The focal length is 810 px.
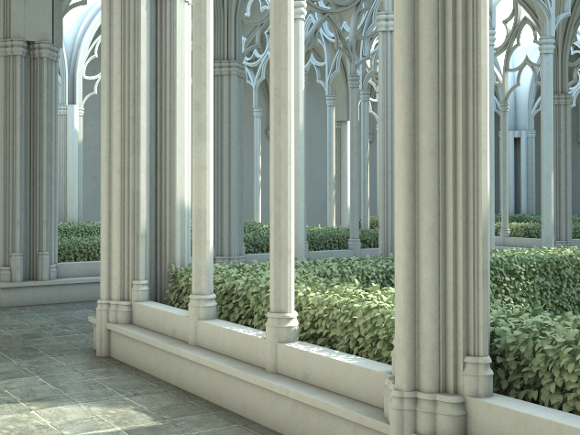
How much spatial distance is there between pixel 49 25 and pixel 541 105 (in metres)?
7.68

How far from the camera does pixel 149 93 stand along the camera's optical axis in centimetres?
857

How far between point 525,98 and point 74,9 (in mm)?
17518

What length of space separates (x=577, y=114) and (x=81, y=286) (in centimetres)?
2673

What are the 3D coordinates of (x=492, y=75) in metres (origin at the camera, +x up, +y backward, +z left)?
(2.03, -11.65, -2.88)

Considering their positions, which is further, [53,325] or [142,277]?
[53,325]

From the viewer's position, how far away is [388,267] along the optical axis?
9.30m

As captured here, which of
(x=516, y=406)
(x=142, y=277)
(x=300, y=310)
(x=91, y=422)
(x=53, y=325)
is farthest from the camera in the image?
(x=53, y=325)

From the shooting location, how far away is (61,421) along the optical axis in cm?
606

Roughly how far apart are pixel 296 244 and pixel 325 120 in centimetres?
2215

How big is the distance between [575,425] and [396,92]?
1988mm

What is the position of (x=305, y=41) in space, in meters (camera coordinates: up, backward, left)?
(3.40, -15.59, -0.30)

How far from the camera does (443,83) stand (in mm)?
4617

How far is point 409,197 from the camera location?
183 inches

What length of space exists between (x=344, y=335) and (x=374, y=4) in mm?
13234

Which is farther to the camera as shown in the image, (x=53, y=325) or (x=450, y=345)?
(x=53, y=325)

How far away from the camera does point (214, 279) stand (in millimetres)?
7792

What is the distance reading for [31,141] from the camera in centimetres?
1244

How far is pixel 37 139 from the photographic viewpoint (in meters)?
12.4

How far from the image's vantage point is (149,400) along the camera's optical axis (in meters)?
6.71

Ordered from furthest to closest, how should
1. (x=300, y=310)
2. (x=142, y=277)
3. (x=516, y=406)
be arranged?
(x=142, y=277) → (x=300, y=310) → (x=516, y=406)

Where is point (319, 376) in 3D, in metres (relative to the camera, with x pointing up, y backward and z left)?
(-1.10, -5.71, -0.20)

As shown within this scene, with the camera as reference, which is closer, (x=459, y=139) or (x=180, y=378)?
(x=459, y=139)
